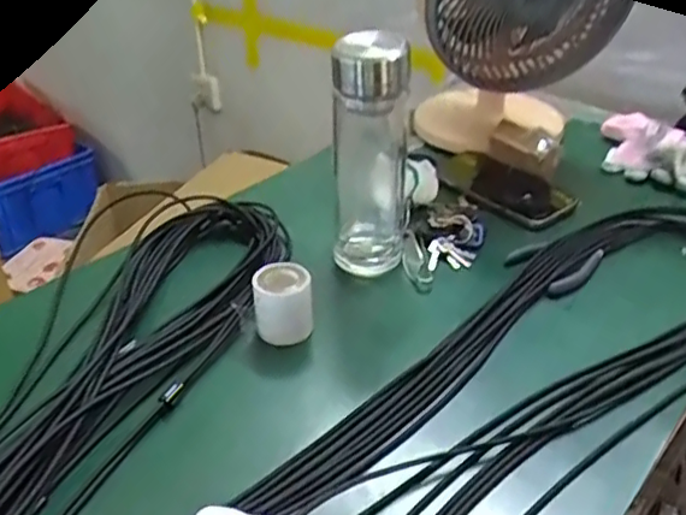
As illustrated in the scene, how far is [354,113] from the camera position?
58.1cm

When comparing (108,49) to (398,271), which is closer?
(398,271)

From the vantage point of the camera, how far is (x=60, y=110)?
2152mm

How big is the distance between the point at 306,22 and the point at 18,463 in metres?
1.101

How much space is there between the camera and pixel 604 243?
2.455ft

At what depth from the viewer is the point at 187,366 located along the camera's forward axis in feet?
1.746

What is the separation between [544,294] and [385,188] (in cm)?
17.6

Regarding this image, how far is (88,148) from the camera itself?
6.961 feet

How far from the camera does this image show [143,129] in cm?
194.6

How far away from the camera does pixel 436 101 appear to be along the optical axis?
3.195 ft

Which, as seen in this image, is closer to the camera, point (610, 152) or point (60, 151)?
point (610, 152)

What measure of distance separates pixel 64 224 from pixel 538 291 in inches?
70.54

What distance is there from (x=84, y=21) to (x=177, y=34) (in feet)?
1.205

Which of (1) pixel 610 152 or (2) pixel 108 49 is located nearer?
(1) pixel 610 152

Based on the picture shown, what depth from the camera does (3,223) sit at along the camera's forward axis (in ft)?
6.624

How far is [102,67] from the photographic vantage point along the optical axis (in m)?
1.946

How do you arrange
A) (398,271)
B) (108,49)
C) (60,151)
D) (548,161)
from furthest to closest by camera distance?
(60,151) > (108,49) > (548,161) > (398,271)

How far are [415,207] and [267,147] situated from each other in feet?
3.232

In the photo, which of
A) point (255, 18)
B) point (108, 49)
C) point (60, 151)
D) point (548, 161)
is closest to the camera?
point (548, 161)

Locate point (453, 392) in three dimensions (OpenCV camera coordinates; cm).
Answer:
(8.7, 10.6, 55.0)

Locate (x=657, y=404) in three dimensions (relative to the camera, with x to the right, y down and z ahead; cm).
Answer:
(23.6, 11.1, 52.4)

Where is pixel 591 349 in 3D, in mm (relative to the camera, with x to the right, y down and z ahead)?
(232, 86, 654)

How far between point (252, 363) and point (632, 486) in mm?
309
